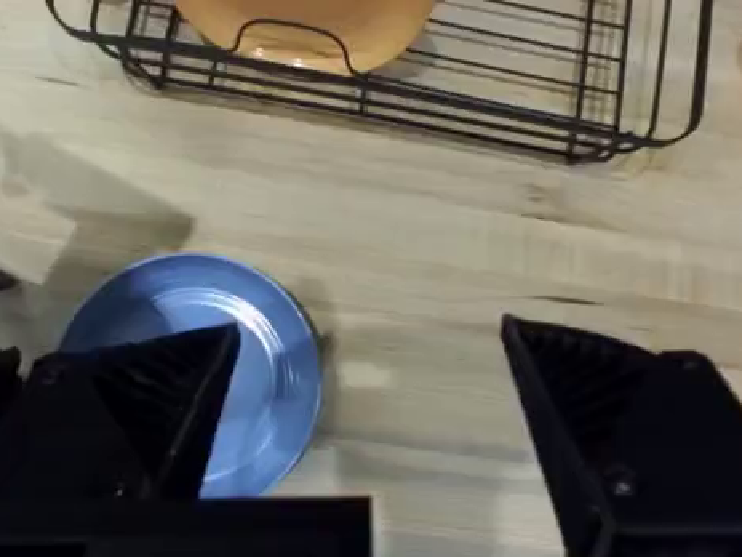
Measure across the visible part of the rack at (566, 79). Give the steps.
Real span ≈ 37.7 cm
Edges: (144, 81), (704, 81)
Apparent span = 704 − 144 = 560 px
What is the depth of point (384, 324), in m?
0.42
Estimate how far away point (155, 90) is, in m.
0.43
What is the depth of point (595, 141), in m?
0.45
